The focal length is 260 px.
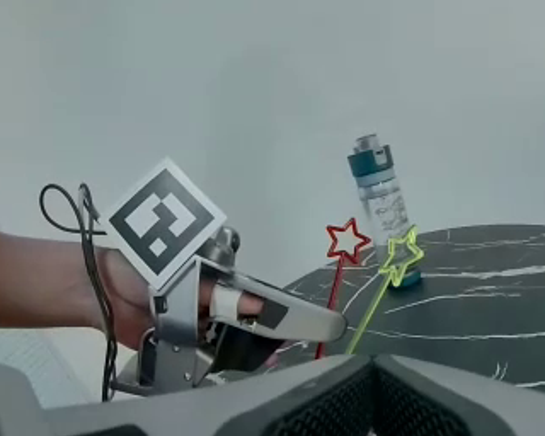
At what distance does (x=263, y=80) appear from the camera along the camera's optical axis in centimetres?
69.4

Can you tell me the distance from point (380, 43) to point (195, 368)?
2.593 ft

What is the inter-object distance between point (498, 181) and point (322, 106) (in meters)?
0.578

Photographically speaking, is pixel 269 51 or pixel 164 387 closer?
pixel 164 387

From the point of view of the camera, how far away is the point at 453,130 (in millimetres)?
582

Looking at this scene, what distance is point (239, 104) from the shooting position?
2.368ft

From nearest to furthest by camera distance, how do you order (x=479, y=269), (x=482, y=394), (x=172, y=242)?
(x=482, y=394), (x=172, y=242), (x=479, y=269)

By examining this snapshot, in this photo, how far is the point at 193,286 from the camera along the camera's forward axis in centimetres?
17.3

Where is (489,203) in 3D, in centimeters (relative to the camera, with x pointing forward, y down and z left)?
(58.8, -5.3, -64.2)

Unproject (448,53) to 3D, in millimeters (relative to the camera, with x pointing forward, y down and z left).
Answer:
(541, -489, -450)

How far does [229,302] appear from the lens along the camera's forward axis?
0.618 ft

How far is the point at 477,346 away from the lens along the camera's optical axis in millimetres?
201

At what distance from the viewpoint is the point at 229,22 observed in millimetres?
685

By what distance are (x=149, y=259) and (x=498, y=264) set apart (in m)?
0.461

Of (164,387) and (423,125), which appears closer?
(164,387)

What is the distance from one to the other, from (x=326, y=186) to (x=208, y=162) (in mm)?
341

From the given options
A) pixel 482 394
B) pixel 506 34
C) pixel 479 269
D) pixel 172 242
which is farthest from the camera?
pixel 506 34

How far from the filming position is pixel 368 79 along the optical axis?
2.038ft

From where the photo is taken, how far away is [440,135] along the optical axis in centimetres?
59.7

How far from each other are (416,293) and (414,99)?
543 millimetres

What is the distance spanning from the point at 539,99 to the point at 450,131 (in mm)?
353

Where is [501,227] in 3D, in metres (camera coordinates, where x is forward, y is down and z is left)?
(0.401, 0.017, -0.479)

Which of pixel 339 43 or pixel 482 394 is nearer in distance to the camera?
pixel 482 394
